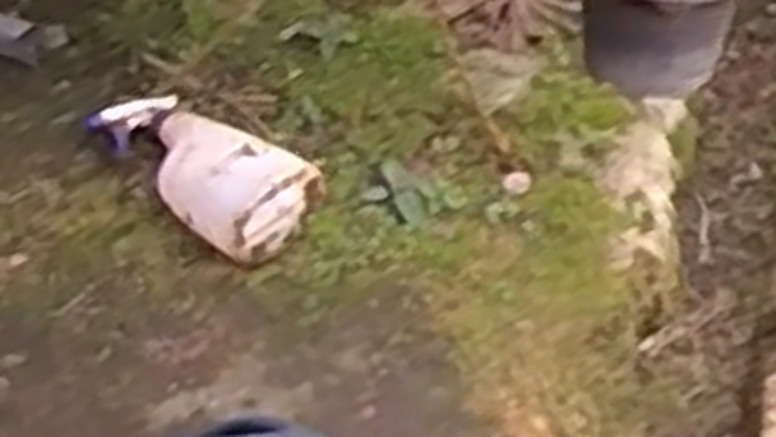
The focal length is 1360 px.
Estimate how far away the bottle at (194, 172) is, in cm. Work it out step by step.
Edges: (99, 110), (293, 235)
Physical size ≈ 22.8 cm
Apparent size = √((293 − 99)² + (235 − 110)²) = 231 px
Distance = focal length × physical size ÷ apparent size = 1360 × 22.8 ÷ 231 = 134.2 cm
